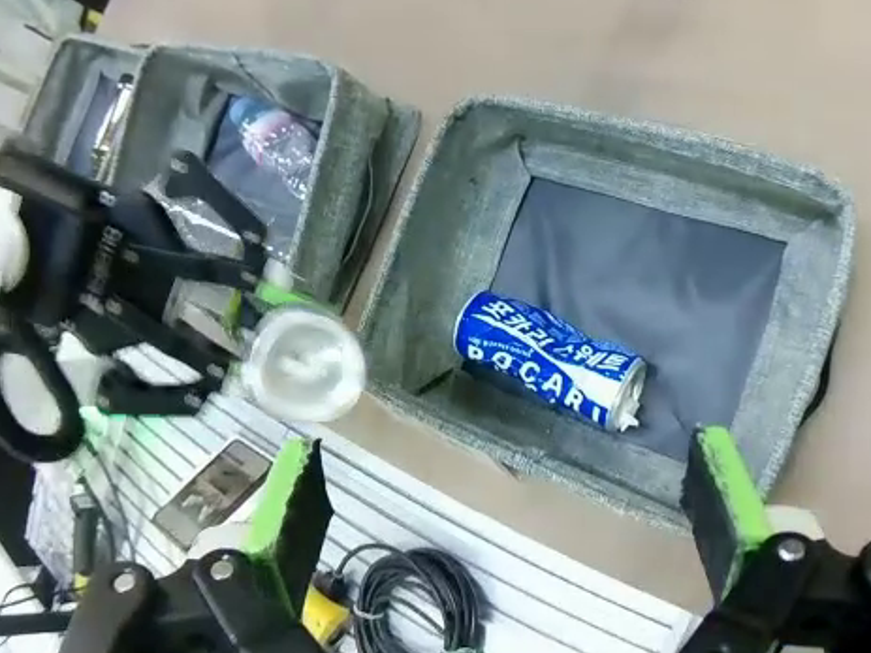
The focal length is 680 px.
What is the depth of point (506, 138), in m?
0.52
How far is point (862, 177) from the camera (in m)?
0.42
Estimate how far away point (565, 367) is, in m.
0.43
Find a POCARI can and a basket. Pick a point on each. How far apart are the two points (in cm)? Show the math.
POCARI can: at (550, 356), depth ≈ 43.9 cm
Basket: at (634, 145), depth ≈ 43.4 cm
Difference across the image ≈ 14.8 cm
Depth difference = 43.9 − 43.4 = 0.5 cm
Distance = √(difference across the image² + depth difference²) = √(14.8² + 0.5²) = 14.8 cm
